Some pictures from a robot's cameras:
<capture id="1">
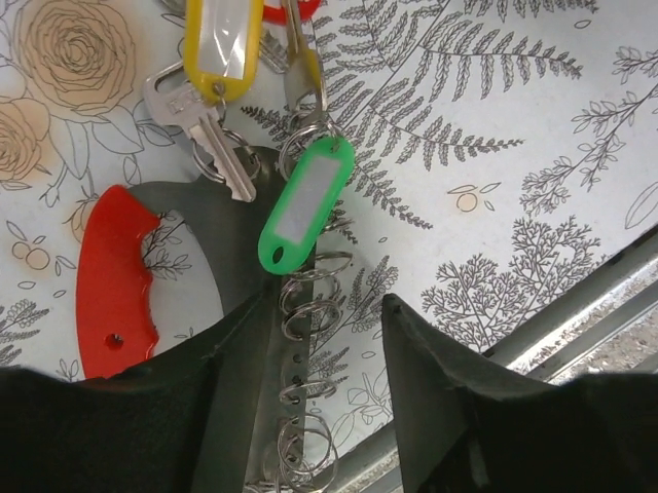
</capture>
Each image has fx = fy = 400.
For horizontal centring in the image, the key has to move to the right.
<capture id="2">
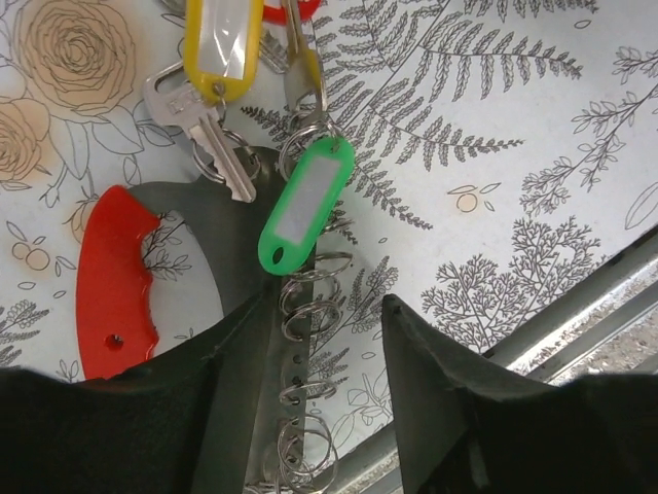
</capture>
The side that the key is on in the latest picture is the left.
